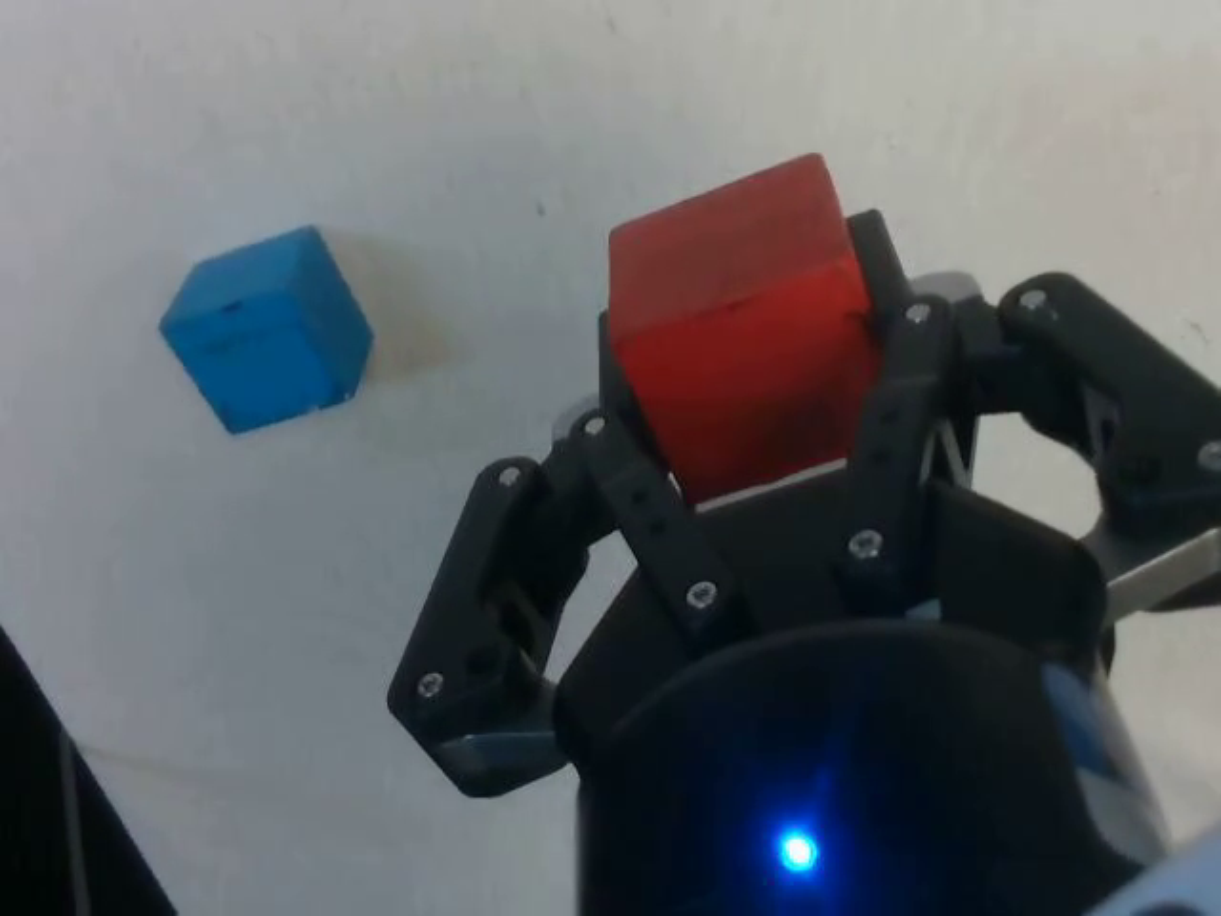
Let's figure out how wide the blue cube is. Give it in inches. A rough figure will do.
Answer: 3 in.
